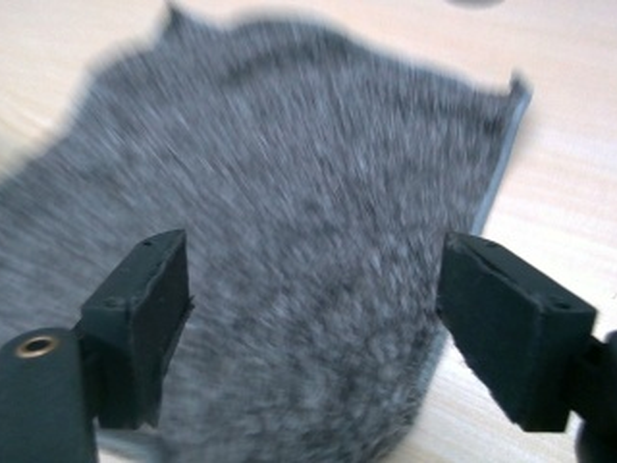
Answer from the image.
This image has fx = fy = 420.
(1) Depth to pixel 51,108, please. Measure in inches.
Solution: About 10.0 in from the camera.
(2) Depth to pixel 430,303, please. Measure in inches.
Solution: About 7.1 in from the camera.
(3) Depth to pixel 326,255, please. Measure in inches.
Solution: About 7.6 in from the camera.
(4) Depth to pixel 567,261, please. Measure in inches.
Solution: About 7.5 in from the camera.
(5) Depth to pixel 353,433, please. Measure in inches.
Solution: About 6.1 in from the camera.
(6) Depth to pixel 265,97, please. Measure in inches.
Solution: About 9.9 in from the camera.
